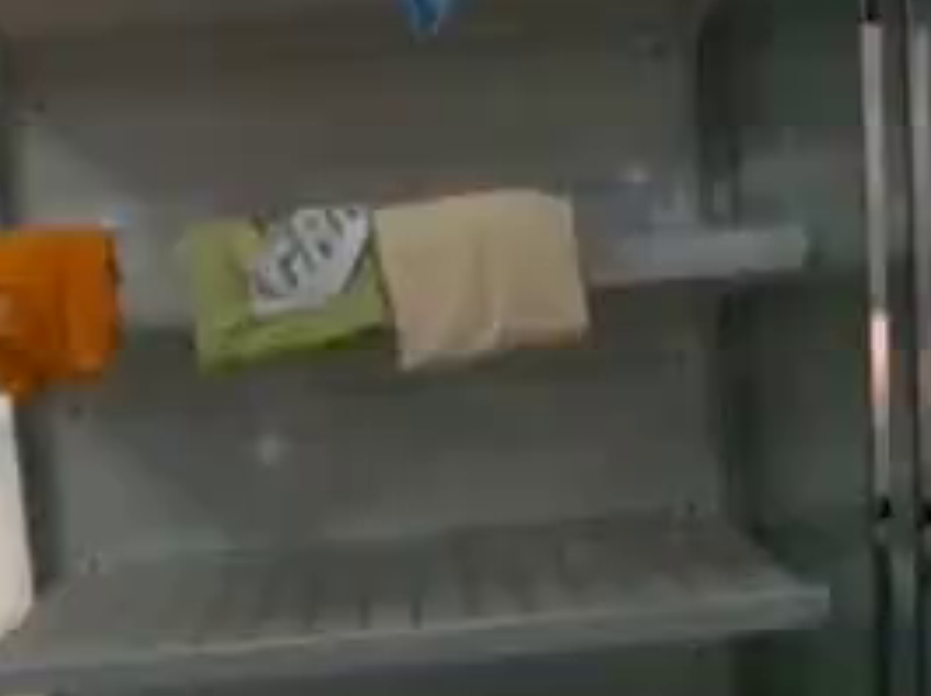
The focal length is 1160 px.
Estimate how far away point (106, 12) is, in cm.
129.6
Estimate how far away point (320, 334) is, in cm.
111.8
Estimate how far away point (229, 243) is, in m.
1.131
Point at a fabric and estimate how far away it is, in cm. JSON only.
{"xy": [481, 250], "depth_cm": 112.8}
